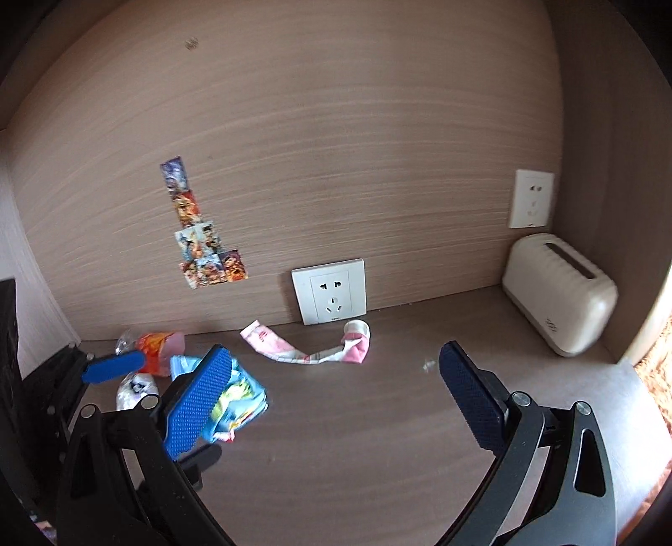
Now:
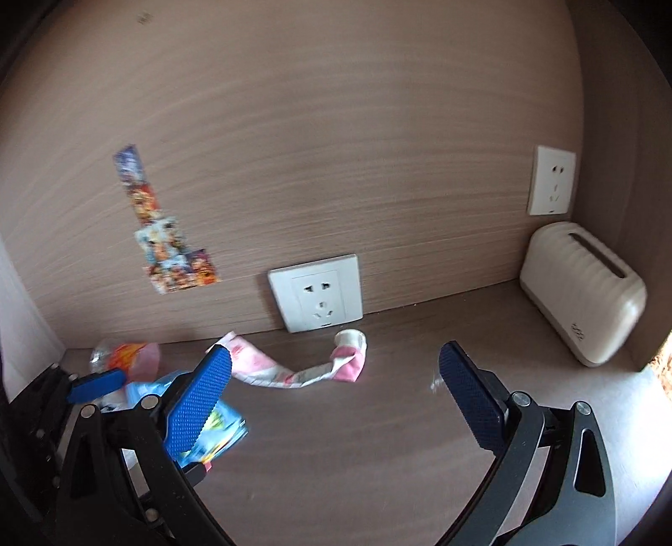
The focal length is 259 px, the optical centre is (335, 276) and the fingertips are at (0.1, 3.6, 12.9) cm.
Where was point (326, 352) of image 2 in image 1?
[336, 339]
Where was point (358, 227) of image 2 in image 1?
[365, 236]
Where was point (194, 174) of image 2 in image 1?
[234, 187]
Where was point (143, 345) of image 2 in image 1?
[170, 334]
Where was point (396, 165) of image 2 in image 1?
[397, 188]
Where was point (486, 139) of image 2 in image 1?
[472, 165]
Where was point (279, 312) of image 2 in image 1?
[297, 306]
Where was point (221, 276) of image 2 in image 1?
[249, 273]
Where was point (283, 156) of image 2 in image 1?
[308, 178]
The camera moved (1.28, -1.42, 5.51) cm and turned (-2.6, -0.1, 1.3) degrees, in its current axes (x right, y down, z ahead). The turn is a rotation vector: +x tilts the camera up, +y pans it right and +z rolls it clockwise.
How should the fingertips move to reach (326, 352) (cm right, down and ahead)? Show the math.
Match in image 1: (336, 339)
Lens distortion: small
Corrected for the turn = (336, 339) rotated by (2.6, 0.1, -1.3) degrees = (338, 327)
Shift in y = 327 - 352 = -25 px
Pixels from centre = 327 - 276 = 51 px
Depth = (focal length * move down - pixels from centre * move ahead) / shift = (259 * (-1.42) - 51 * 5.51) / (-25) = (-367.78 - 281.01) / (-25) = -648.79 / (-25) = 26.0 cm
Right of the camera ≈ -1.0 cm
Down from the camera ≈ 7.9 cm
From the fingertips = (right, down, depth) - fingertips = (-1.0, 7.9, 26.0) - (0.1, 3.6, 12.9) = (-1.1, 4.3, 13.1) cm
Is that point where the fingertips would close? no
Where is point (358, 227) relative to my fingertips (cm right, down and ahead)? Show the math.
Match in image 1: (365, 236)
Lens distortion: small
Corrected for the turn = (365, 236) rotated by (2.6, 0.1, -1.3) degrees = (365, 223)
Shift in x = 365 - 358 = 7 px, too small to triangulate
Depth by eye ≈ 22.9 cm
Right of the camera = (x - centre x) * depth / focal length = (358 - 335) * 22.9 / 259 = 2.0 cm
Down from the camera = (y - centre y) * depth / focal length = (227 - 276) * 22.9 / 259 = -4.3 cm
From the fingertips = (right, down, depth) - fingertips = (2.0, -4.3, 22.9) - (0.1, 3.6, 12.9) = (1.9, -7.9, 10.0) cm
Is that point where the fingertips would close? no
